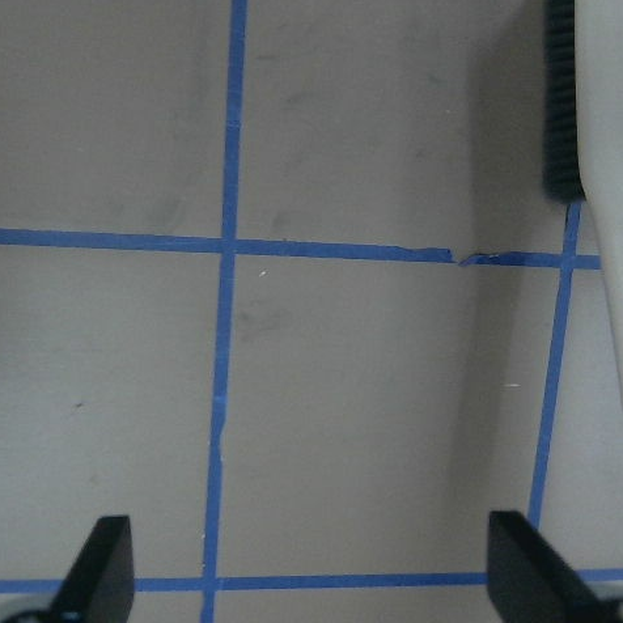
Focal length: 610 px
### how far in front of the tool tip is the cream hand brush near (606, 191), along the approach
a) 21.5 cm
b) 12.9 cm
a

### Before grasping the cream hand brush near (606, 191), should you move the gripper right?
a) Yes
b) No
a

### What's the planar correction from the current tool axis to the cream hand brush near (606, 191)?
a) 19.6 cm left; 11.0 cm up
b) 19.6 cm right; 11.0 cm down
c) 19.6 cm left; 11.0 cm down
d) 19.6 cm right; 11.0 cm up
d

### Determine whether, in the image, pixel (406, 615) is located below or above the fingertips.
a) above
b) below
b

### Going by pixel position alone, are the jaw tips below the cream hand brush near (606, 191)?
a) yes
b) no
a

